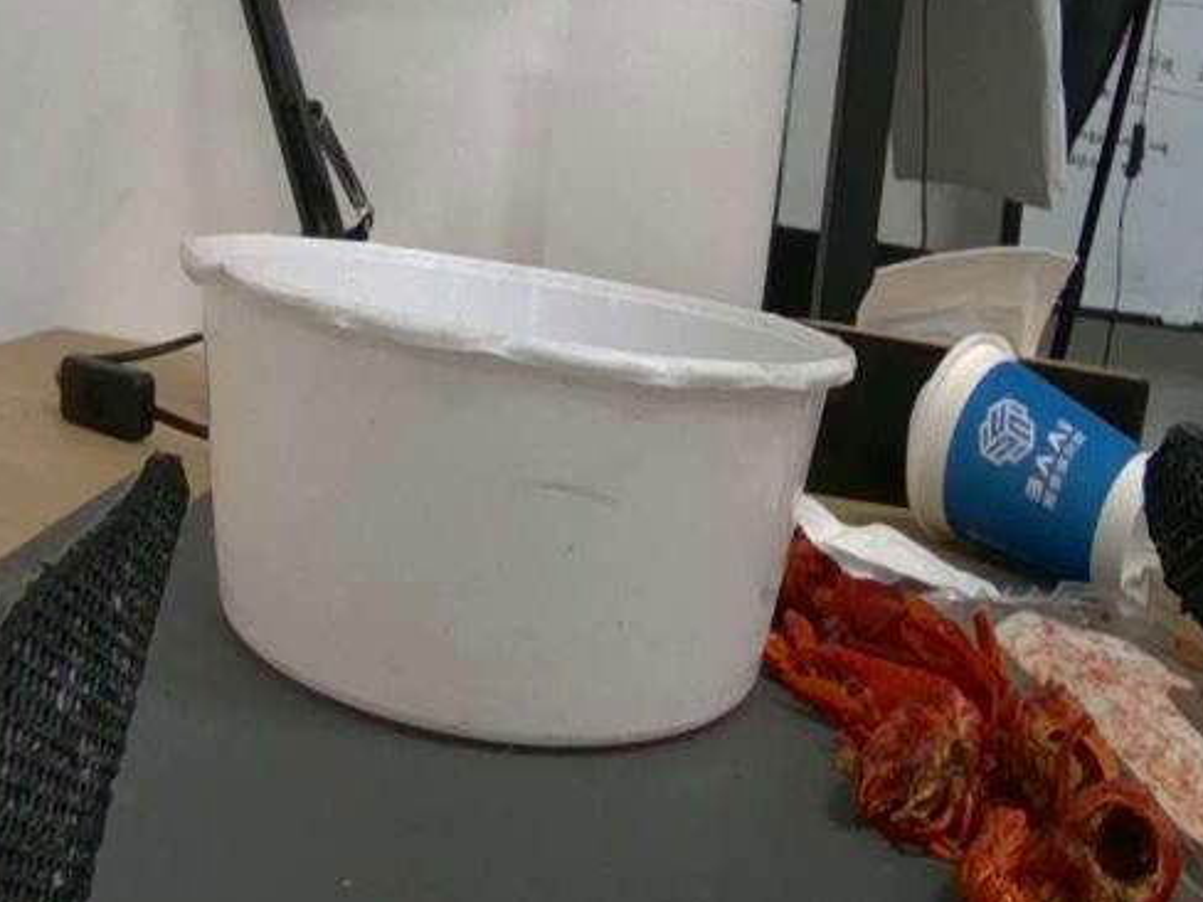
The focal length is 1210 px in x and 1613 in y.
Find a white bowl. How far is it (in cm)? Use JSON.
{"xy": [501, 484], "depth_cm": 30.7}
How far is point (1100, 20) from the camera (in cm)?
148.5
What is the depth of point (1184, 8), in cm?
250.8
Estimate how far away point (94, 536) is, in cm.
10.8
